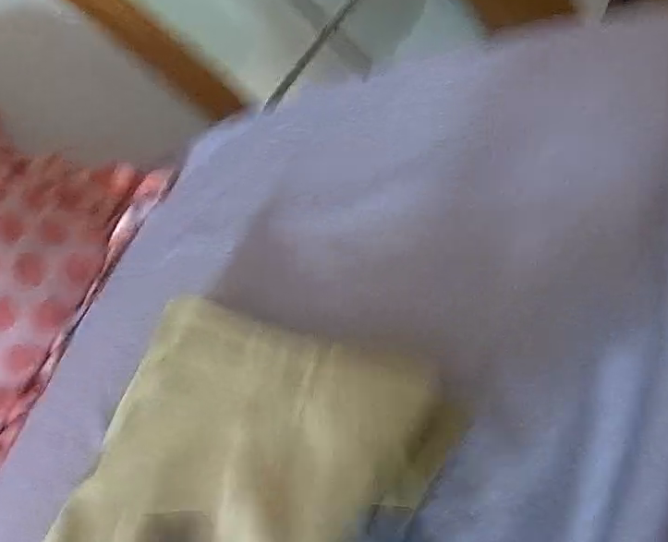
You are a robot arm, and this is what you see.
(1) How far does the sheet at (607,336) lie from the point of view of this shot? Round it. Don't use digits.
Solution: fourteen centimetres
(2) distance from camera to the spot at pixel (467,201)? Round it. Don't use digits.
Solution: twenty-one centimetres
